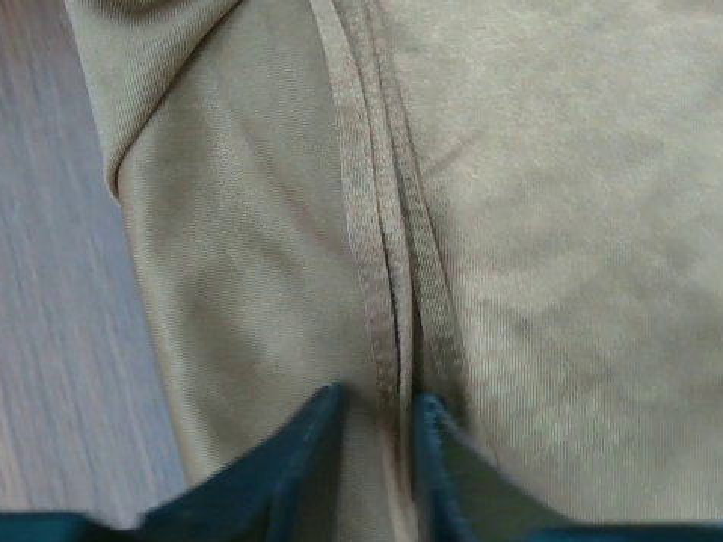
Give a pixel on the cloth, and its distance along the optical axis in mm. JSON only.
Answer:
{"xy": [596, 212], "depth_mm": 136}

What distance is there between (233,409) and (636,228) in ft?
0.366

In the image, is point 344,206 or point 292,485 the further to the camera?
point 344,206

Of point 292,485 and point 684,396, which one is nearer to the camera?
point 292,485

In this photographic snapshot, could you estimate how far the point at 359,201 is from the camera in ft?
0.475

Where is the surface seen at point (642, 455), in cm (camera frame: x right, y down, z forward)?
(7.0, 4.6, 13.9)

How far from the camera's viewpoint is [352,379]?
15.0cm

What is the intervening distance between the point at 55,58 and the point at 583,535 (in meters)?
0.173

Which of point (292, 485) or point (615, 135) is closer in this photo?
point (292, 485)

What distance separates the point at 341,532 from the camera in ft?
0.506

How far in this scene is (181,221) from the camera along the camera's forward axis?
155 millimetres

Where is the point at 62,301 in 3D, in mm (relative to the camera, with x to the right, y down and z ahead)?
(-83, 9, 169)

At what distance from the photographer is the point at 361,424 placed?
151mm

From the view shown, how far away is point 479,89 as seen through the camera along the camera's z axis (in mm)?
140

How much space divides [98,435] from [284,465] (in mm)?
103

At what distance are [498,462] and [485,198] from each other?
66 millimetres

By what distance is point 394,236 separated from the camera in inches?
5.64

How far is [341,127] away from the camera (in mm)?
145
